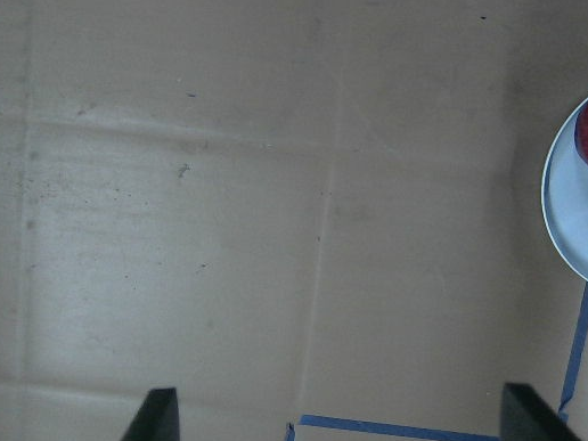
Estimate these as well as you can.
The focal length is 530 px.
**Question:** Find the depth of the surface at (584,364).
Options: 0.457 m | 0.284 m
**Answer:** 0.457 m

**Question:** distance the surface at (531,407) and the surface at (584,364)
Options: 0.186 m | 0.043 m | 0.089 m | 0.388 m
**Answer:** 0.388 m

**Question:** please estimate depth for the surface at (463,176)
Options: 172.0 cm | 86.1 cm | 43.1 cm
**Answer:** 43.1 cm

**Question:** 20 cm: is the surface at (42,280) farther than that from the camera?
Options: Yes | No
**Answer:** Yes

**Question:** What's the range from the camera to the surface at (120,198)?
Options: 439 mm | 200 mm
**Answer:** 439 mm

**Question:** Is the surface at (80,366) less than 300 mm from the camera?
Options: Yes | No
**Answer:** No

